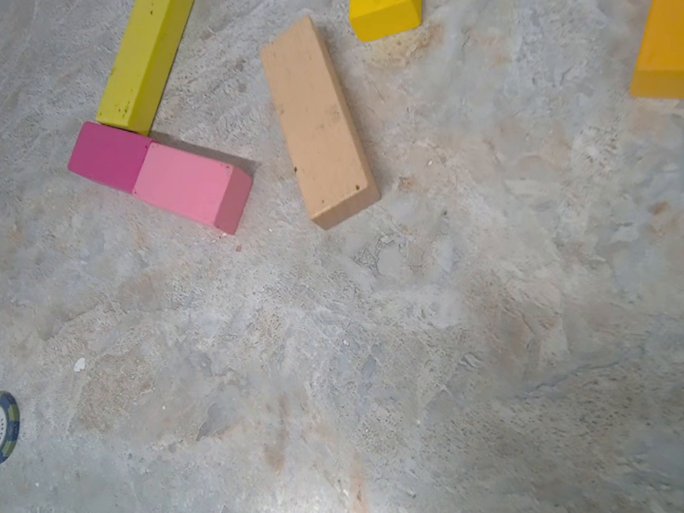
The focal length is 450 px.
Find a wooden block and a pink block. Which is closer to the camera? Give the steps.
Wooden block: at (338, 187), depth: about 19.0 cm
Pink block: at (186, 184), depth: about 22.4 cm
Depths: 19.0 < 22.4
Closer: wooden block
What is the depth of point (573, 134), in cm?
17.0
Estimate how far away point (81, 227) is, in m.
0.27
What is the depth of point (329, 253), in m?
0.20
